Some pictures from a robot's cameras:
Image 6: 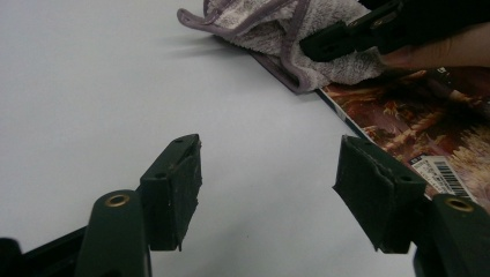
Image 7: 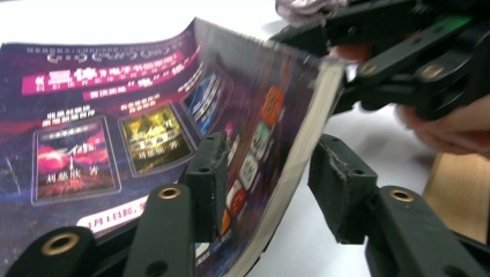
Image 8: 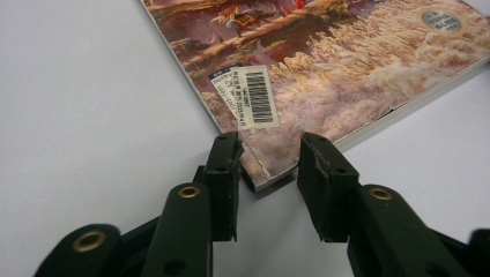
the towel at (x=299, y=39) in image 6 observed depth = 8in
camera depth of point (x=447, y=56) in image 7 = 4in
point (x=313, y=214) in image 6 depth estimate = 6in
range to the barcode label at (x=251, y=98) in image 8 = 5in
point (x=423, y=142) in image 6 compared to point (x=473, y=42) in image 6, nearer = Point (x=473, y=42) in image 6
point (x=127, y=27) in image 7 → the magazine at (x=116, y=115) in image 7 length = 8in
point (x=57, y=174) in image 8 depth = 4in
